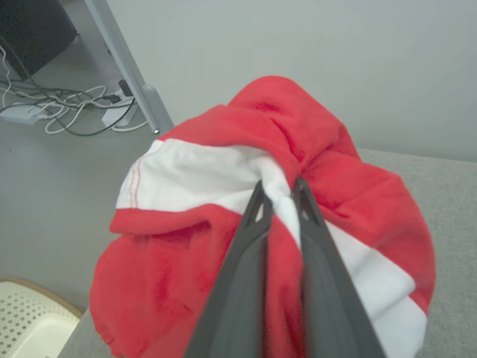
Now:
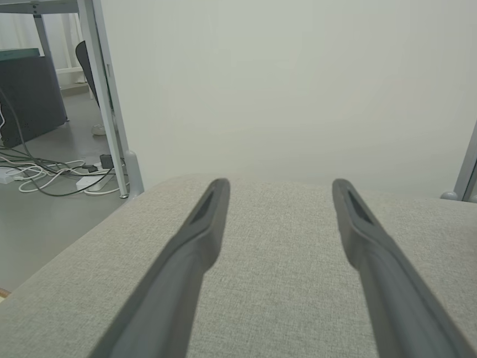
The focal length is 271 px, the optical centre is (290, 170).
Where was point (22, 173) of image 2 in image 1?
[44, 110]
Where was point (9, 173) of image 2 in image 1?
[31, 112]
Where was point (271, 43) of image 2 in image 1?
out of view
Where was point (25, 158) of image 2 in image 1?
[43, 89]
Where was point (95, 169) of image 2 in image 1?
[117, 99]
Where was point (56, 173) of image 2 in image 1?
[78, 107]
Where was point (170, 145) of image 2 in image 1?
[194, 74]
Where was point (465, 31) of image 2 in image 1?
out of view
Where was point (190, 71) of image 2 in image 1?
out of view
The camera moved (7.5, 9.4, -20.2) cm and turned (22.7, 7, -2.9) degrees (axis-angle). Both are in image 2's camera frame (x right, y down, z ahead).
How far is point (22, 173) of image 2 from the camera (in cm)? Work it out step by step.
Match in image 1: (44, 110)
Lens distortion: too large to triangulate
Estimated depth ≈ 116.7 cm
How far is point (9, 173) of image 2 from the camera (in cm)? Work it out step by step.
Match in image 1: (31, 112)
Lens distortion: too large to triangulate
Estimated depth ≈ 114.6 cm
